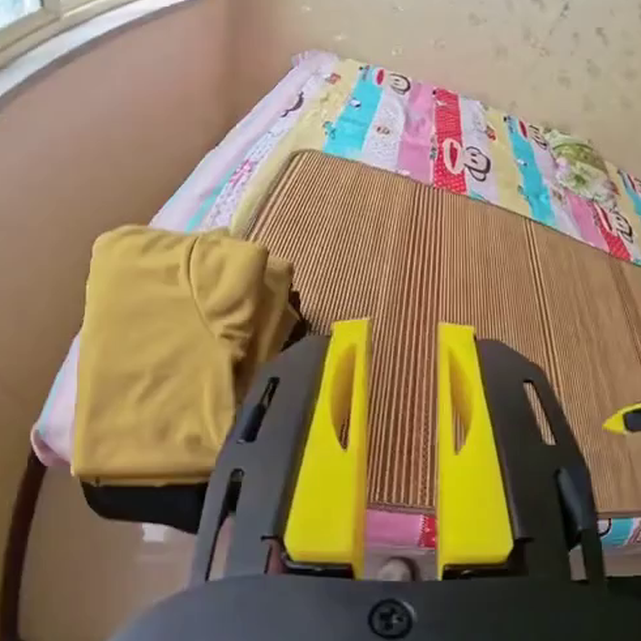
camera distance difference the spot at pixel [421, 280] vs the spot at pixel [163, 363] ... 29.7 cm
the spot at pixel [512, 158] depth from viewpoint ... 96.0 cm
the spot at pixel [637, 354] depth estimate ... 59.8 cm
